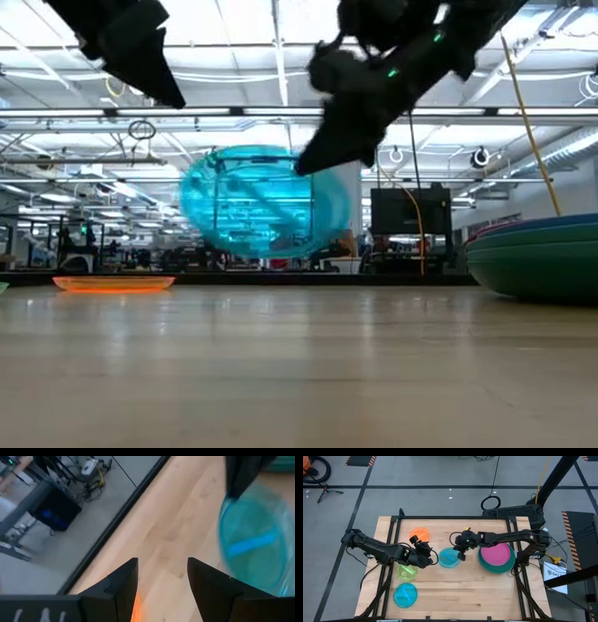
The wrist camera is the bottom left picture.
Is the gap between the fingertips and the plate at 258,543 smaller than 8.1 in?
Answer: Yes
